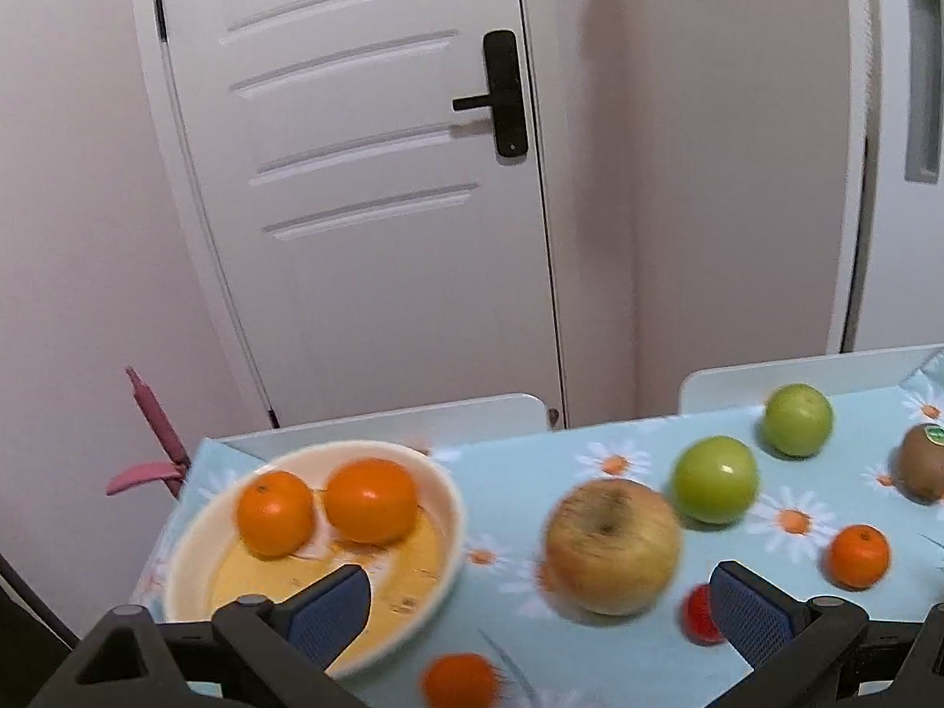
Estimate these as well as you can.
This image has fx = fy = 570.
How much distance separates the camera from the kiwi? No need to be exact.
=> 329 millimetres
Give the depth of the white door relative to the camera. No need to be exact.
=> 1068 millimetres
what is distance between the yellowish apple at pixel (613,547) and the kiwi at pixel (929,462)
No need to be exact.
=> 241 millimetres
